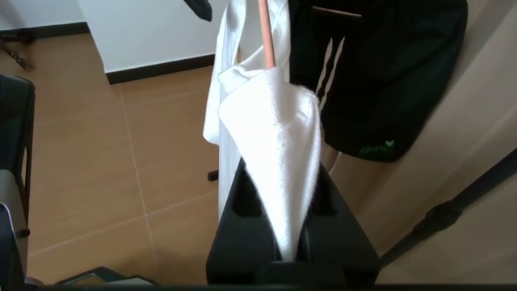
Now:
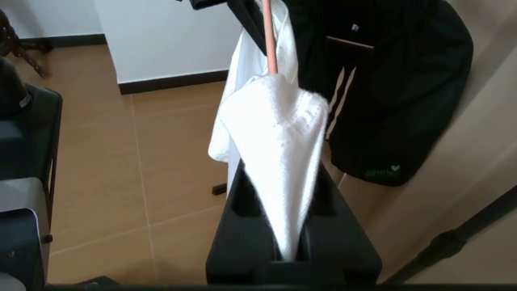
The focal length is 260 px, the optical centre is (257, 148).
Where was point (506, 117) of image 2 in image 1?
[502, 83]
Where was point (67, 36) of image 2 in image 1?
[48, 26]
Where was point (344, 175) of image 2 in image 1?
[339, 153]
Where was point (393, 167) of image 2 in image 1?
[388, 143]
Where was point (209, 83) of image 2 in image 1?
[201, 68]
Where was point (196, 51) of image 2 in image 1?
[184, 35]
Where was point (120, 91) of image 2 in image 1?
[108, 81]
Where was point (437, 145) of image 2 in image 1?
[432, 117]
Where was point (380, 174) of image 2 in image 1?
[375, 150]
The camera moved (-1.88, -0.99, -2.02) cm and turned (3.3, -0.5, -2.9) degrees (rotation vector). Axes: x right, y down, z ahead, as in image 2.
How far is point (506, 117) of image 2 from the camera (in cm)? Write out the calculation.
Same point in image 1: (502, 83)
Lens distortion: small
Without the rotation = (502, 83) rotated by (-3.3, 0.5, 2.9) degrees = (506, 111)
Parallax in y = 111 - 117 = -6 px, too small to triangulate
Depth: about 49.6 cm
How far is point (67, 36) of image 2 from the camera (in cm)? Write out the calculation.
Same point in image 1: (48, 26)
Lens distortion: too large to triangulate
Depth: about 217.6 cm
